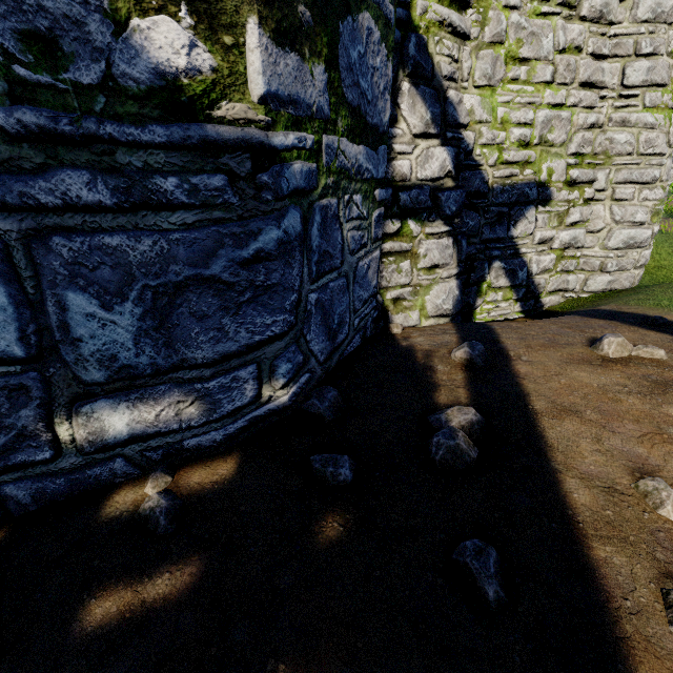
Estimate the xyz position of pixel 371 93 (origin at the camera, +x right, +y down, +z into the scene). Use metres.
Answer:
(0.30, -2.07, 2.87)

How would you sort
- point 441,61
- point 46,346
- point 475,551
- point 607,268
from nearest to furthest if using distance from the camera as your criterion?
point 475,551 → point 46,346 → point 441,61 → point 607,268

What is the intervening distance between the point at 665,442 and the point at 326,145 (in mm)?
2905

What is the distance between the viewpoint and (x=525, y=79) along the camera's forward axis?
4527mm

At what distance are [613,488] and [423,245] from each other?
3361 millimetres

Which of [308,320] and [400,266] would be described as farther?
[400,266]

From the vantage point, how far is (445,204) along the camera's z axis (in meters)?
4.45

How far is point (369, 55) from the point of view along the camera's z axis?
268 cm

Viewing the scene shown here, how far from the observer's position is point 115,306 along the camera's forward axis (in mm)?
1602

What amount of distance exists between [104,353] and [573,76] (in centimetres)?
657

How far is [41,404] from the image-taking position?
5.47 ft

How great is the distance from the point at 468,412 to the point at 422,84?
3902mm

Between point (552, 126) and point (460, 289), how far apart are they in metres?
2.63

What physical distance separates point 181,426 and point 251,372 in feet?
1.68

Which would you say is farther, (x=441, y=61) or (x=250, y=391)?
(x=441, y=61)

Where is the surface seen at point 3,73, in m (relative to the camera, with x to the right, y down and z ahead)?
(-1.14, -0.91, 1.16)

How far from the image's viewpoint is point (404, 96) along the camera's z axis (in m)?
3.91

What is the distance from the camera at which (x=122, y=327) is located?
5.42 feet

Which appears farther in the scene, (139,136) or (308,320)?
(308,320)

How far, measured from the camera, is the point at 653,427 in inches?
87.8

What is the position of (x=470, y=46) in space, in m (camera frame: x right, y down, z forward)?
(1.69, -3.64, 4.23)

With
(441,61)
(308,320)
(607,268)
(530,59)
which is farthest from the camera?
(607,268)

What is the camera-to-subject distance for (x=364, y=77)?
267cm
